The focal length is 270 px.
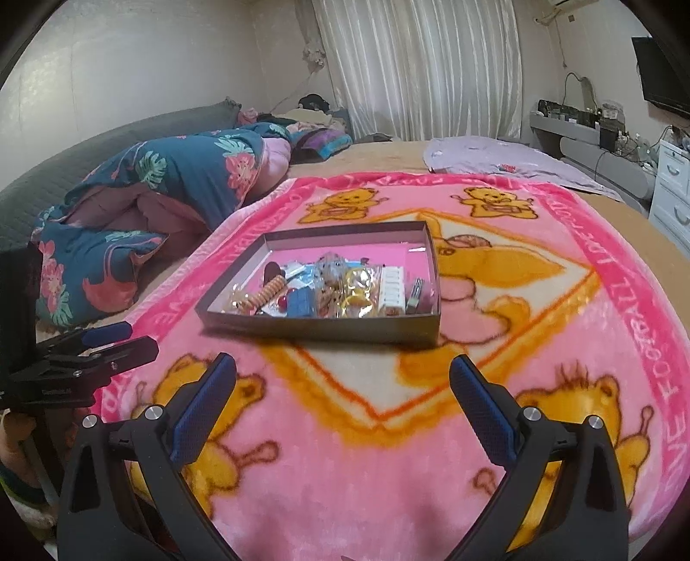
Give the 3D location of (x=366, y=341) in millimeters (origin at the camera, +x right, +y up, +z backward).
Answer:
(25, -60, -271)

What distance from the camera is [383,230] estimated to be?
0.436 metres

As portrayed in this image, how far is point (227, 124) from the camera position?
1663 mm

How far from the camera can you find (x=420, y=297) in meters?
0.262

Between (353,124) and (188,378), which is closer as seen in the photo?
(188,378)

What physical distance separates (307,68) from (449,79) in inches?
58.71

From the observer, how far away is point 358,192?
0.689 m

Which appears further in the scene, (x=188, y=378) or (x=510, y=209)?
(x=510, y=209)

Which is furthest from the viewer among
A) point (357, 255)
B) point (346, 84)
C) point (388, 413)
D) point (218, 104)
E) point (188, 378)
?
point (346, 84)

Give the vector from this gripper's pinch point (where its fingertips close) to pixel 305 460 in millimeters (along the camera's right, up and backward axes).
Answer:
(-31, -102, -44)

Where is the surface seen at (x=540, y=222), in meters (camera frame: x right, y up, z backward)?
(0.406, 0.125, -0.422)

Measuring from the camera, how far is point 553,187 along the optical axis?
0.565 metres

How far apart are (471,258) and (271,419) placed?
0.344 meters

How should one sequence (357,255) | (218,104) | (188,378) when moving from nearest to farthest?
(188,378) → (357,255) → (218,104)

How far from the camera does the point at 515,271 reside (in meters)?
0.322

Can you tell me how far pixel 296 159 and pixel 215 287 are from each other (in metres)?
1.172

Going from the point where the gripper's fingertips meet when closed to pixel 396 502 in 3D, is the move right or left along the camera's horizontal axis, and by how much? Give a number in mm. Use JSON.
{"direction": "right", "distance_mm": 37}

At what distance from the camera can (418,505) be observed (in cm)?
13.1

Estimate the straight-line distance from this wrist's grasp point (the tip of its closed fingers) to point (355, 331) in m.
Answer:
0.134

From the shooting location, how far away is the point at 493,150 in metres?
1.076

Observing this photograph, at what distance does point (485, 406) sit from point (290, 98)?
3.137 meters

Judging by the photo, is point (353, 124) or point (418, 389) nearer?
point (418, 389)

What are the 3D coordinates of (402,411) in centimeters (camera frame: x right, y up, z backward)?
(5.0, -10.7, -19.9)

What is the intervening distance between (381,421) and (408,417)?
2.3cm

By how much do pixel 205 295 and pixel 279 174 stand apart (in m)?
0.751

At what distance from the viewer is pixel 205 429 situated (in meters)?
0.075

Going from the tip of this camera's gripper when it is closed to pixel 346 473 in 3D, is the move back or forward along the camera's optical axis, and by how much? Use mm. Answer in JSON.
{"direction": "forward", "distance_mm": 31}
